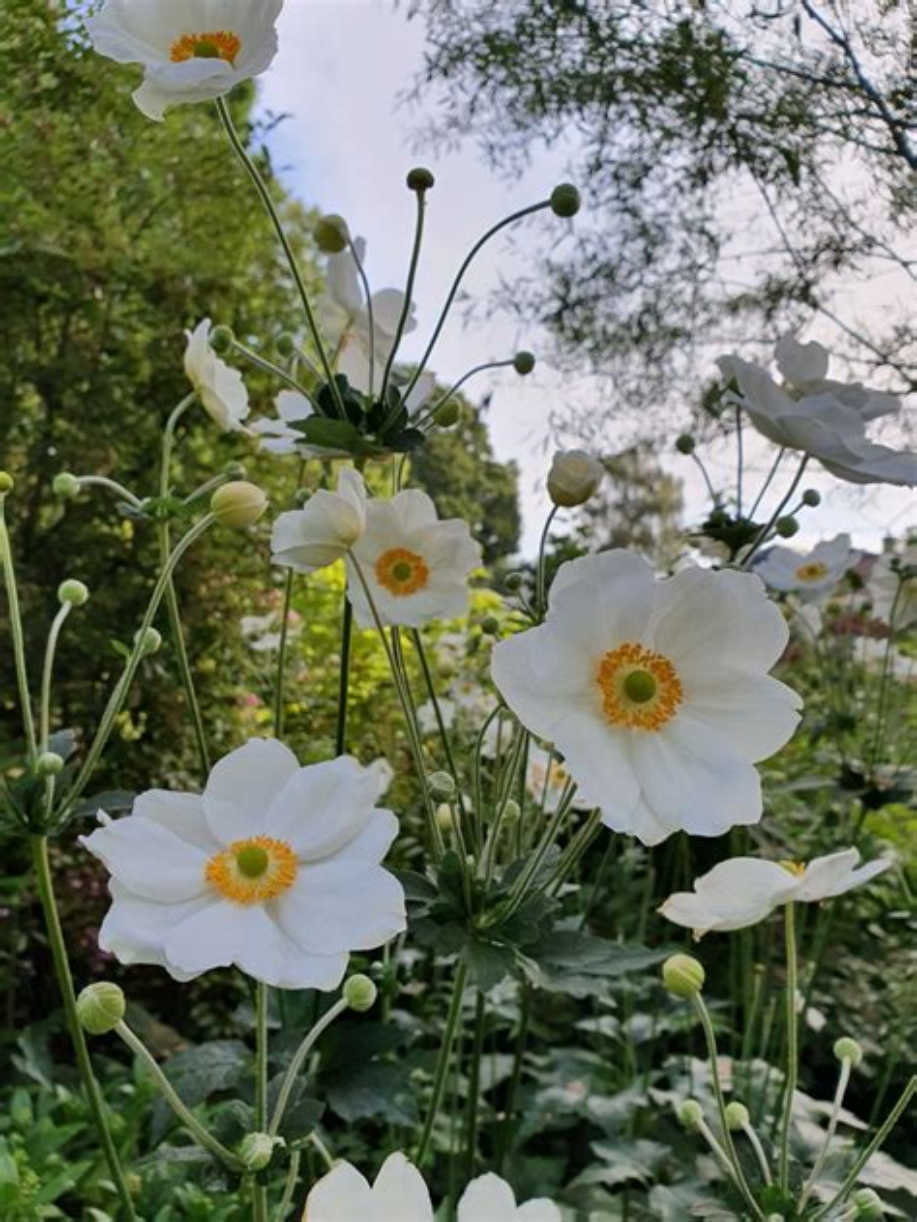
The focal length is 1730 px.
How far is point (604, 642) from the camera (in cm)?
38.6
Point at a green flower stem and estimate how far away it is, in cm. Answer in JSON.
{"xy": [74, 1021], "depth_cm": 42.4}
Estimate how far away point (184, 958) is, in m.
0.346
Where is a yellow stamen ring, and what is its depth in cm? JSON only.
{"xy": [254, 871], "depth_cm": 37.1}
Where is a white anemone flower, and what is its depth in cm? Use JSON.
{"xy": [252, 871], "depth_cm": 37.1}
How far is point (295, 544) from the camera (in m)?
0.431
